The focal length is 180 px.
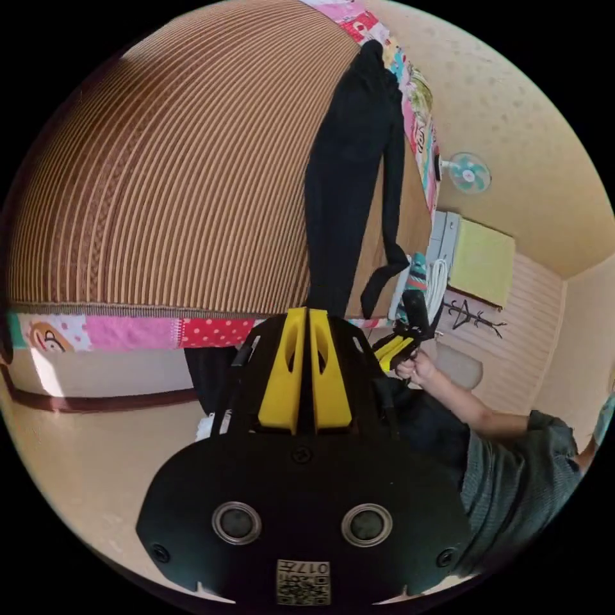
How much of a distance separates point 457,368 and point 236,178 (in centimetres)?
315.6

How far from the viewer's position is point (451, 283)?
1.92m

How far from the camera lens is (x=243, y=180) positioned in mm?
185

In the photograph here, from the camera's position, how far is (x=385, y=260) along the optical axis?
0.63m

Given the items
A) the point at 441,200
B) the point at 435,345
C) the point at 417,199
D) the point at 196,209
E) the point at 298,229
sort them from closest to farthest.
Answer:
the point at 196,209 → the point at 298,229 → the point at 417,199 → the point at 441,200 → the point at 435,345

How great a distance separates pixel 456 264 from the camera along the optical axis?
186.7 centimetres

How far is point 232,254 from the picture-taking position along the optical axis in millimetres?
216

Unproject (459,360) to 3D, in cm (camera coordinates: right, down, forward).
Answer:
(219.8, 69.6, 210.3)

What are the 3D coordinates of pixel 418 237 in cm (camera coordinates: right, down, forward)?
(67.3, -47.7, 95.8)

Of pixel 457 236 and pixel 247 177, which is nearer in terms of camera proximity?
pixel 247 177

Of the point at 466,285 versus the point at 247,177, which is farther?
the point at 466,285

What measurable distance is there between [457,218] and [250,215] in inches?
108.75

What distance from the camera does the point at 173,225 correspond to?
148 millimetres

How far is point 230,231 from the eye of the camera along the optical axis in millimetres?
203

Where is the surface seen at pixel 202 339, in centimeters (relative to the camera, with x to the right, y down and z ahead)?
(-15.3, 3.6, 22.4)

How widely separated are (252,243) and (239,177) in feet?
0.30

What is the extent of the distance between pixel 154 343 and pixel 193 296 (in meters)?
0.09

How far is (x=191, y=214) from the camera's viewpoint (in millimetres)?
159

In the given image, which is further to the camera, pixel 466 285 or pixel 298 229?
pixel 466 285

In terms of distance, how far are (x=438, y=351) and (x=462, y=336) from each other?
42.7cm

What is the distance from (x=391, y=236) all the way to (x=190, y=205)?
1.869 ft

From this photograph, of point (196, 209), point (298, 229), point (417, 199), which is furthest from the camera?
point (417, 199)

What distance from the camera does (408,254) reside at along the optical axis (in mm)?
873
